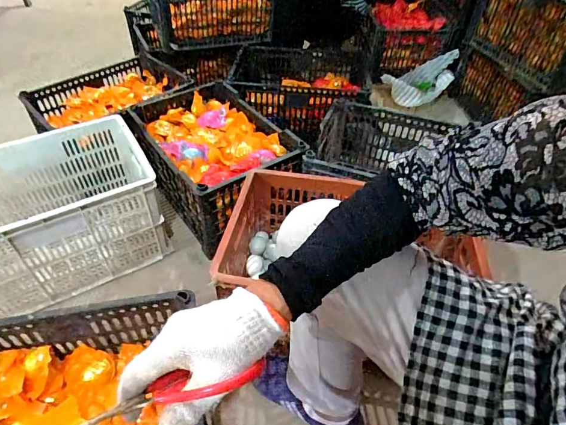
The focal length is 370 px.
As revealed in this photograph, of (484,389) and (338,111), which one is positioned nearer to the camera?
(484,389)

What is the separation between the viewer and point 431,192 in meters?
0.348

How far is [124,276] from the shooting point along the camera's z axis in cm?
90.4

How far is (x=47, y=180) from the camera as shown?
3.123ft

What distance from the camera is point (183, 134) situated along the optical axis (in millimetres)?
1018

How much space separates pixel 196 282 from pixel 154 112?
539mm

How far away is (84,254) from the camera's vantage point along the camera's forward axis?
83.6cm

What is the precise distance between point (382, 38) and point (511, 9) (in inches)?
16.85

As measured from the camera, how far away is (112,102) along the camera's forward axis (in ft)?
3.565

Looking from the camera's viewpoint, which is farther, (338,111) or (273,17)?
(273,17)

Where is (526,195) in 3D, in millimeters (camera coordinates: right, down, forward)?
(172, -12, 274)

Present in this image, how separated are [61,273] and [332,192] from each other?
2.135ft

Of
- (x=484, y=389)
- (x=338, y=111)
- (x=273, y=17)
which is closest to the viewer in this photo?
(x=484, y=389)

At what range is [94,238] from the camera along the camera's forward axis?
2.651 feet

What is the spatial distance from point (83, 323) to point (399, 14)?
158.5 centimetres

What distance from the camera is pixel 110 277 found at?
89.2cm

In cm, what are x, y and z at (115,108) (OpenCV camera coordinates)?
(-49.6, -30.7, 106.7)

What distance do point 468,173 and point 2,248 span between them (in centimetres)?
81.5

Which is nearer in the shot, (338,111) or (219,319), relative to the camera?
(219,319)

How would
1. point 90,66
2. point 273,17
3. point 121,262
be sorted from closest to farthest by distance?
point 121,262 < point 273,17 < point 90,66

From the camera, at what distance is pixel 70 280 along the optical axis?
0.851 meters

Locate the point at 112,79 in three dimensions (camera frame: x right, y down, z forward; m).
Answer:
(-0.593, -0.461, 1.252)

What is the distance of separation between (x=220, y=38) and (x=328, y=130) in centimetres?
59.3
